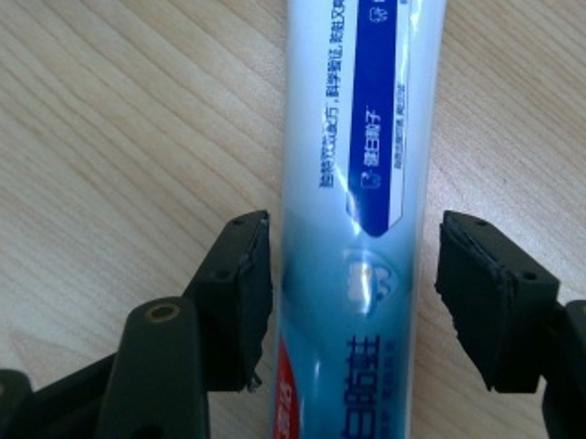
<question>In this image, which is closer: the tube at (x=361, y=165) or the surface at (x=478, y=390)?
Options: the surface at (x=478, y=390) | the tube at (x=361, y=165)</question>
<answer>the tube at (x=361, y=165)</answer>
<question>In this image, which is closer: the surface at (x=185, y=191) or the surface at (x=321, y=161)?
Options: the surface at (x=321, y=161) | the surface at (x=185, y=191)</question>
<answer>the surface at (x=321, y=161)</answer>
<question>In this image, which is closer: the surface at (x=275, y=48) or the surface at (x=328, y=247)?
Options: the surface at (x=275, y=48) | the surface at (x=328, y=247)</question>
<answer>the surface at (x=328, y=247)</answer>
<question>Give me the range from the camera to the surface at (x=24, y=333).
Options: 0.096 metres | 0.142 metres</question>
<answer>0.142 metres</answer>
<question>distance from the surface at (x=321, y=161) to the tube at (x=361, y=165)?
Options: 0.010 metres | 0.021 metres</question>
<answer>0.010 metres</answer>
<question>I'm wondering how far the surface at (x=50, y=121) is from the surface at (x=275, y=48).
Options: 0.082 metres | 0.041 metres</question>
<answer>0.082 metres</answer>
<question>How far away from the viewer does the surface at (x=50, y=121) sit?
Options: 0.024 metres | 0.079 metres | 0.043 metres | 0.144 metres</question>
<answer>0.144 metres</answer>
